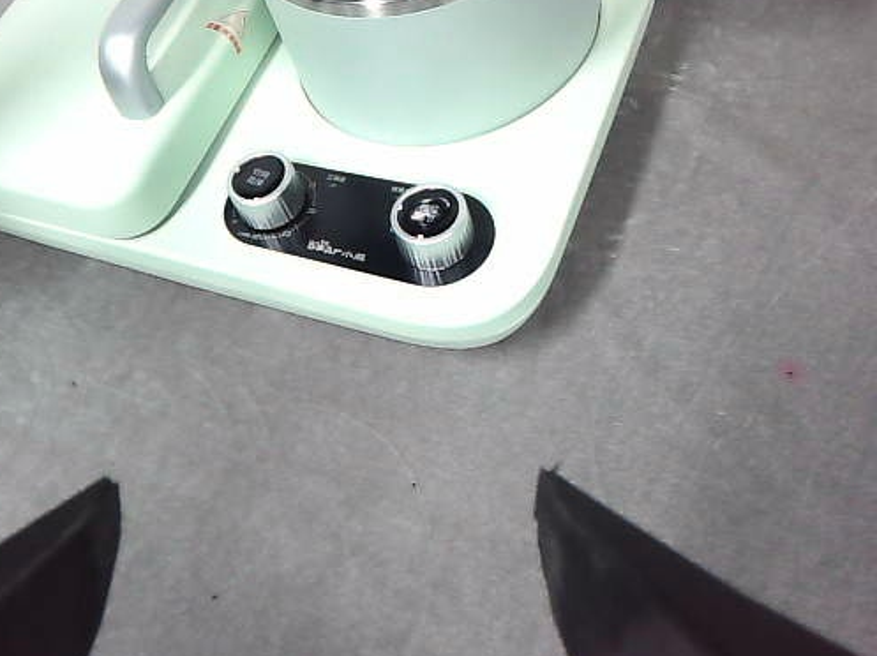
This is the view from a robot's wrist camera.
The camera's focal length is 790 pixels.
(1) which way should the gripper go, right or left, to give the steamer near x=427, y=59 more room?
Solution: left
(2) If the gripper travels 12 in the way it's pointing, do its fingertips pass the point level with the steamer near x=427, y=59? Reply YES or NO.
Solution: YES
